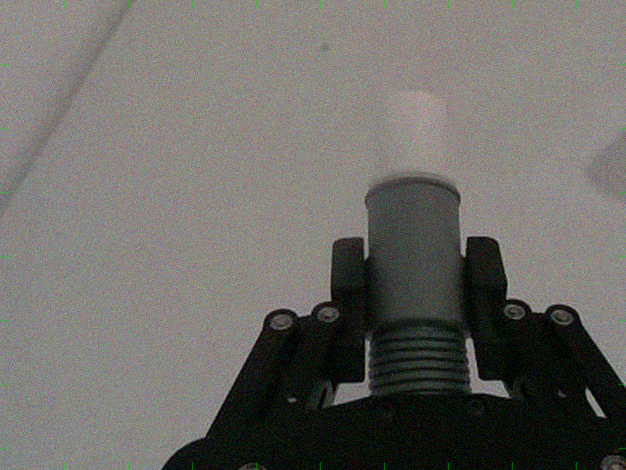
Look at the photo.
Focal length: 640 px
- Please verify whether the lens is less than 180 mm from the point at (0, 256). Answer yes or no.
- No
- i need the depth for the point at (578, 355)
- Roughly 131 mm from the viewpoint.
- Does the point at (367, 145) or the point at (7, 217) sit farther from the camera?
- The point at (7, 217), it's more distant.
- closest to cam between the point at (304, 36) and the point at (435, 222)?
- The point at (435, 222) is the nearer one.
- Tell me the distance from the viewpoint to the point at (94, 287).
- Somewhere near 329 mm.
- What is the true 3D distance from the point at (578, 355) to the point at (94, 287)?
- Straight line: 254 mm.
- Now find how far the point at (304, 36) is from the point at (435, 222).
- 209 mm
